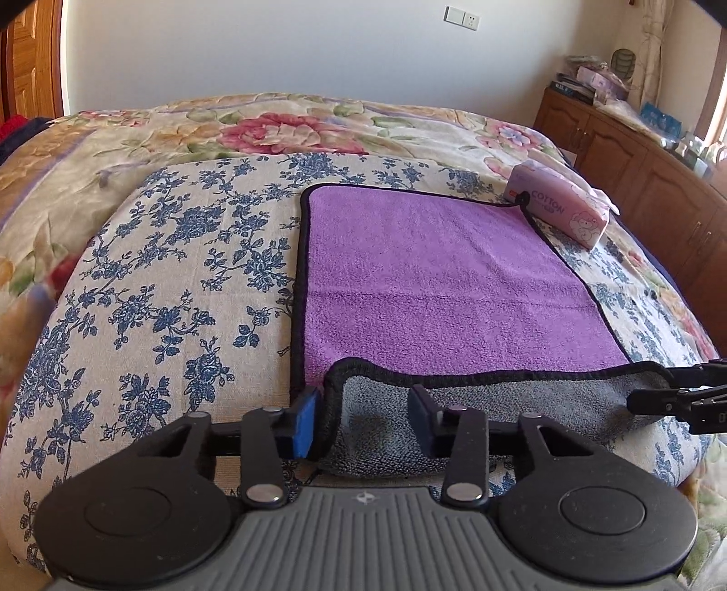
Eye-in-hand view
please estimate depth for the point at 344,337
About 203 mm
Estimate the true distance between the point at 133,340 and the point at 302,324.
About 111 mm
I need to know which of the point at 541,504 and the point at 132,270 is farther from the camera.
The point at 132,270
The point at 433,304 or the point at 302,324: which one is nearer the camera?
The point at 302,324
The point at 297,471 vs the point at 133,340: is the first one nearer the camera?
Yes
